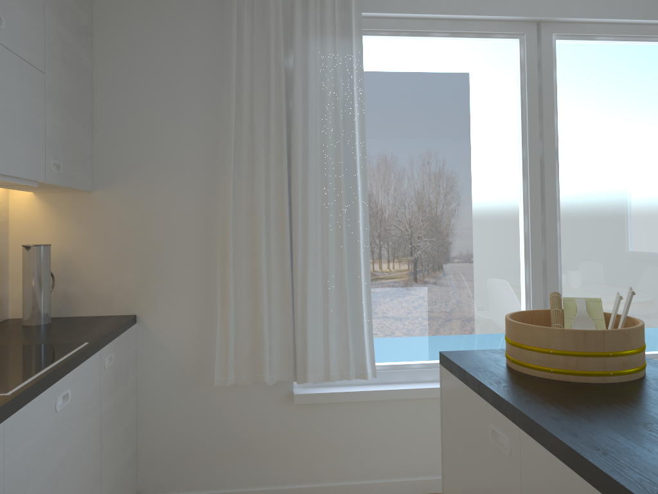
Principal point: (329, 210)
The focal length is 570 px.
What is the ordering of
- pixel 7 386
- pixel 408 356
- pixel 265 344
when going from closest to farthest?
pixel 7 386 < pixel 265 344 < pixel 408 356

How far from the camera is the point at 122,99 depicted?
279cm

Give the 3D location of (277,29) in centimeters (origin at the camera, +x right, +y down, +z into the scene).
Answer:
(-25, -90, 282)

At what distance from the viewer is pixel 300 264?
2.75 metres

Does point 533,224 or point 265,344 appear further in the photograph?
point 533,224

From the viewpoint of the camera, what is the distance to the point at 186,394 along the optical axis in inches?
110

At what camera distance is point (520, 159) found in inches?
122

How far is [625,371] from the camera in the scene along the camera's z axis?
1.49 metres

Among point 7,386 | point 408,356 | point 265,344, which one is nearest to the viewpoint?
point 7,386

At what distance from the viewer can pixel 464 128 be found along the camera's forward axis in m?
3.07

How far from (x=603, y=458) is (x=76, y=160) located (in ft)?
7.59

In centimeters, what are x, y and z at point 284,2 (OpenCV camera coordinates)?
(-22, -105, 286)

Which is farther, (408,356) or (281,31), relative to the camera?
(408,356)

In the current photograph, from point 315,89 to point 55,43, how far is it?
1.17 metres

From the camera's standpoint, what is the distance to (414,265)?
3021 mm

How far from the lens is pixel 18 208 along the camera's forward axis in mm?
2725

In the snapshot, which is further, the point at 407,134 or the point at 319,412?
the point at 407,134

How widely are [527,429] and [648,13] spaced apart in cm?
275

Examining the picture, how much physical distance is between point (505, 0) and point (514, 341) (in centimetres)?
207

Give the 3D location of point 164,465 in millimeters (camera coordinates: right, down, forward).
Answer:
(-799, 1236, 2766)

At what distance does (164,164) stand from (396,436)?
180cm

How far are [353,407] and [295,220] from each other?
995 mm

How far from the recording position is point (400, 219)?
9.90 ft
